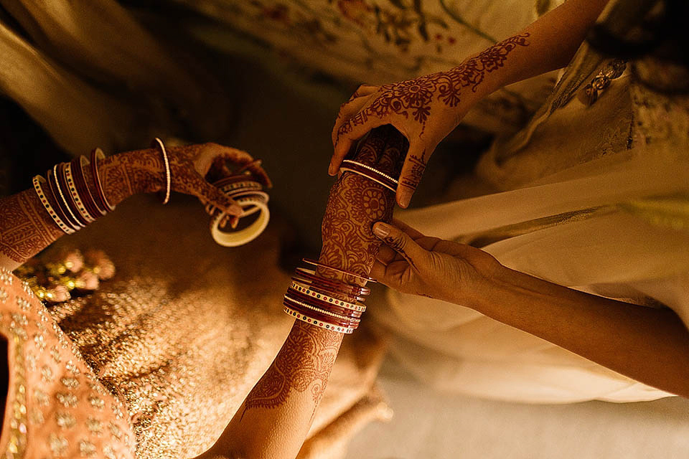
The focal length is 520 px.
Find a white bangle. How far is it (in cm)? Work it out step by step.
Position in the image: (317, 321)
Opposite edges: (283, 310), (353, 332)
Size in the image = sqrt((353 - 283)^2 + (332 - 310)^2) = 73 px
Actual size ≈ 6.4 cm
Depth = focal length * actual size / size in the image = 520 * 6.4 / 73 = 45.6 cm
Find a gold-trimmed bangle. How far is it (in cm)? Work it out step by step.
Position in the image: (326, 297)
Opposite edges: (290, 285), (364, 310)
Size in the image = sqrt((364 - 290)^2 + (310 - 285)^2) = 78 px
Actual size ≈ 6.9 cm
Depth = focal length * actual size / size in the image = 520 * 6.9 / 78 = 46.0 cm
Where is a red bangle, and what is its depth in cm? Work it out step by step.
Position in the image: (323, 305)
Opposite edges: (286, 292), (359, 317)
Size in the image = sqrt((359 - 286)^2 + (317 - 292)^2) = 77 px
Actual size ≈ 6.7 cm
Depth = focal length * actual size / size in the image = 520 * 6.7 / 77 = 45.2 cm
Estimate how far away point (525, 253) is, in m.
0.491
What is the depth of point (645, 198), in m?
0.364
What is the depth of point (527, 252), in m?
0.488
